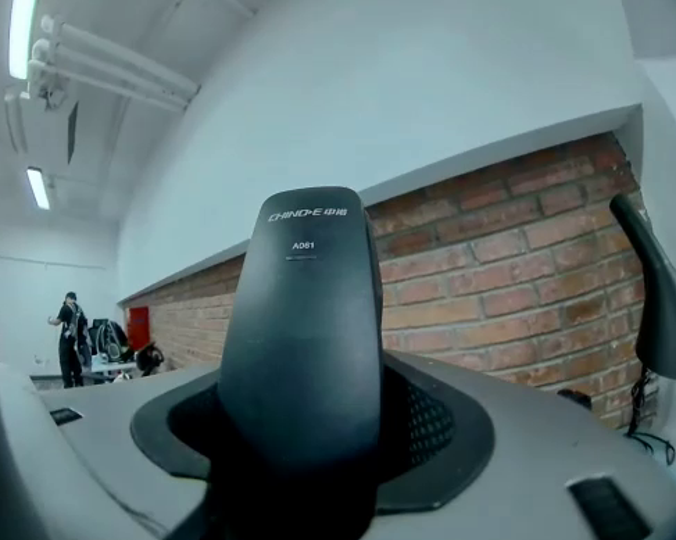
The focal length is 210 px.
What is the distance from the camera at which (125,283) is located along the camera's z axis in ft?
6.425

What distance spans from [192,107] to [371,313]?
1.851 m

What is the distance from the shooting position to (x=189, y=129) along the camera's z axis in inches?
38.75

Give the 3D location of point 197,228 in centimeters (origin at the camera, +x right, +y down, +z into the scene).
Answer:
(-61.4, -17.6, 78.6)

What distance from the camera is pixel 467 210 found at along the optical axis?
436 mm

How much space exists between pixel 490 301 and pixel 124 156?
3.488 meters

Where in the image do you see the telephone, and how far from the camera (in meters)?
(297, 351), 0.072 meters

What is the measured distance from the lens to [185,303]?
1126 mm

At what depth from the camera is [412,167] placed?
363 mm

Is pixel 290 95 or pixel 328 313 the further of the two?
pixel 290 95

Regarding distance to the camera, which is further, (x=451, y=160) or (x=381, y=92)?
(x=381, y=92)

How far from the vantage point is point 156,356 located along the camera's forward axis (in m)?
1.098

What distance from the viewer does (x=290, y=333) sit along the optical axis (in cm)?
7.5

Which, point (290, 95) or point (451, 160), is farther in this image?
point (290, 95)

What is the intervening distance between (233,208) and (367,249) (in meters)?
0.692

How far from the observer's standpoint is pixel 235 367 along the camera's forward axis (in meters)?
0.068

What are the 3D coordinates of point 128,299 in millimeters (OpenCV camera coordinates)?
(-2801, 474, 2031)

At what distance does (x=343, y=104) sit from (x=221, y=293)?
0.906 metres
